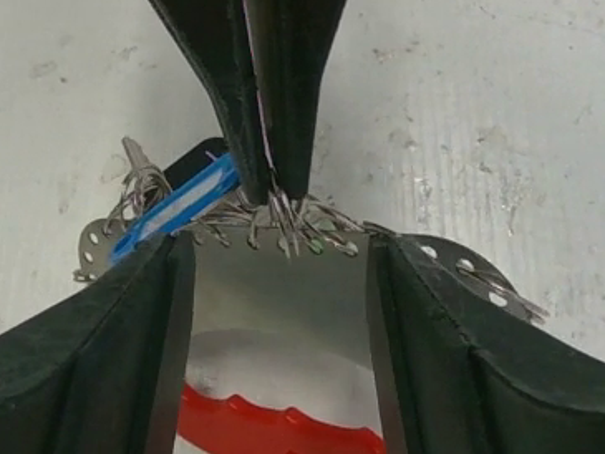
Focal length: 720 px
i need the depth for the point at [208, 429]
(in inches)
9.3 in

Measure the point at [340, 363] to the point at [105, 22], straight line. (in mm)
175 mm

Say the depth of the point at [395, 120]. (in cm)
27.8 cm

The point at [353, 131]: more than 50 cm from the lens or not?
No

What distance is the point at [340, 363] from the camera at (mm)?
252 mm

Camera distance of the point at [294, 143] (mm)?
155 mm

